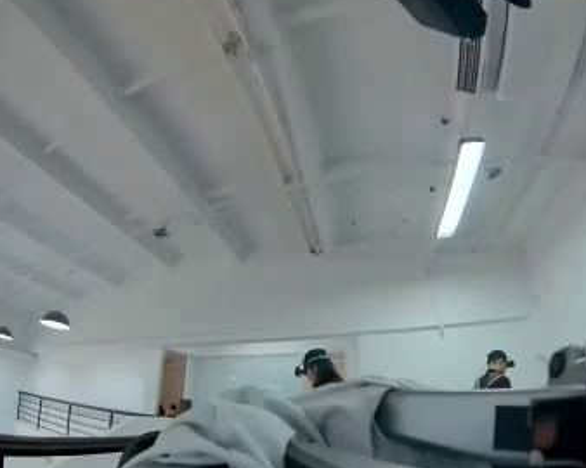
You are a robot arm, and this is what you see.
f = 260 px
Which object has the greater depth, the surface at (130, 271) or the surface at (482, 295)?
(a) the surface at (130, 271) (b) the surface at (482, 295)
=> a
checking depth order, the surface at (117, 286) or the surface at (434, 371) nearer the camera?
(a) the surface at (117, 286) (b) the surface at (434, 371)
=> b
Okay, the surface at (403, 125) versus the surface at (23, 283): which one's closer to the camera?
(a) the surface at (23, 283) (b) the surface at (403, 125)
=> b
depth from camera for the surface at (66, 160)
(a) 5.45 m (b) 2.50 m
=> b
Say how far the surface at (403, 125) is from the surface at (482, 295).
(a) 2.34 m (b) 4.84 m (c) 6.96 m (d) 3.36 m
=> a
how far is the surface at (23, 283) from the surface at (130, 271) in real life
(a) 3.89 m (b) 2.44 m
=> b
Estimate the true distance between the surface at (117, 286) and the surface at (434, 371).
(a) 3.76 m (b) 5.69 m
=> b
